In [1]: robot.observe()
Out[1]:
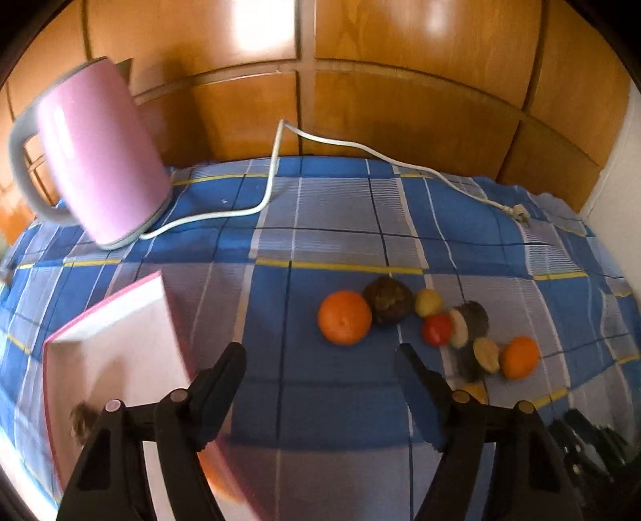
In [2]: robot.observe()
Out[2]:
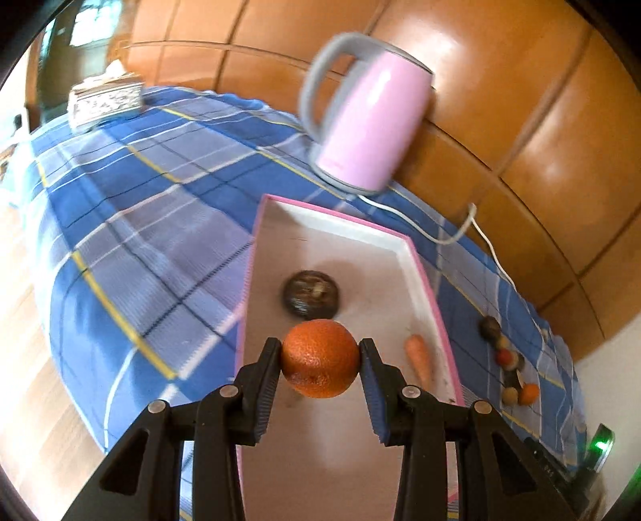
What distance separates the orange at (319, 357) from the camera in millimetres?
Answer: 95
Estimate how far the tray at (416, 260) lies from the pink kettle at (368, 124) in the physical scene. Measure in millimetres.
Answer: 197
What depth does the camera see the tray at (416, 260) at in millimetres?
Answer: 276
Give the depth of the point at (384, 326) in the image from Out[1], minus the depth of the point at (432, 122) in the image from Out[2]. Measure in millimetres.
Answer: -198
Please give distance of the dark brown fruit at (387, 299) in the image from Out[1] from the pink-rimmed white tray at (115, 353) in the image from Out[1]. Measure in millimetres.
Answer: 246
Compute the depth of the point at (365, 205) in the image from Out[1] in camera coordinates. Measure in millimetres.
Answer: 284
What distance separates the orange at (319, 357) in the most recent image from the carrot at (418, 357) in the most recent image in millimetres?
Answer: 150
